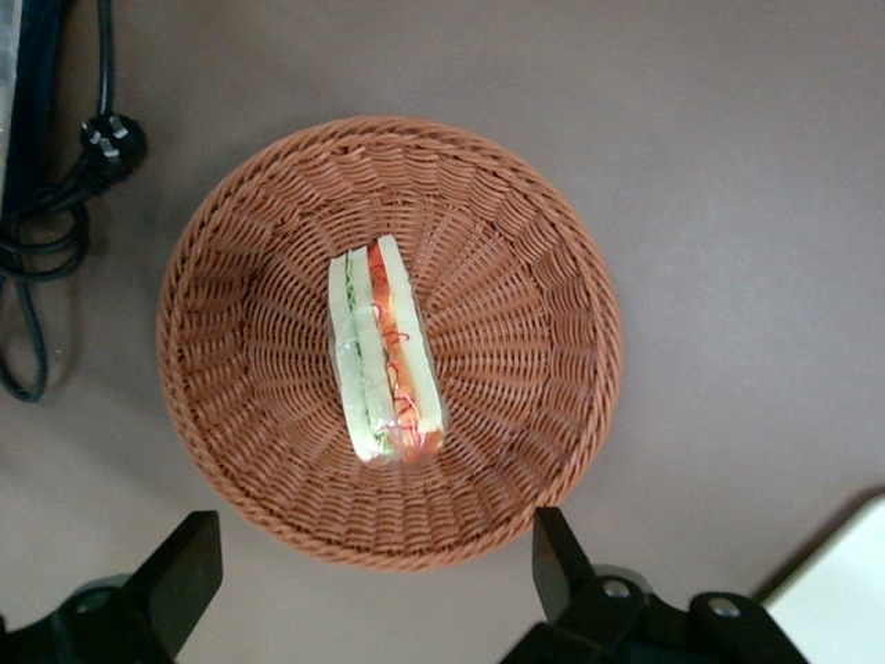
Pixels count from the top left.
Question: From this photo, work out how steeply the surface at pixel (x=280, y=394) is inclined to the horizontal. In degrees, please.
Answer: 18°

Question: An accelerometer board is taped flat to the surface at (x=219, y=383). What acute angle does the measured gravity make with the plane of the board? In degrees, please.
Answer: 31°

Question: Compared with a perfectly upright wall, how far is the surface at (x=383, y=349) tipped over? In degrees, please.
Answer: 43°

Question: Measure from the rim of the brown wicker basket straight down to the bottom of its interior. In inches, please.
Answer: 2 inches

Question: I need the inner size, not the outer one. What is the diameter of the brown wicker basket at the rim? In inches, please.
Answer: 11 inches

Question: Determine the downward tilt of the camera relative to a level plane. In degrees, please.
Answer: 78°

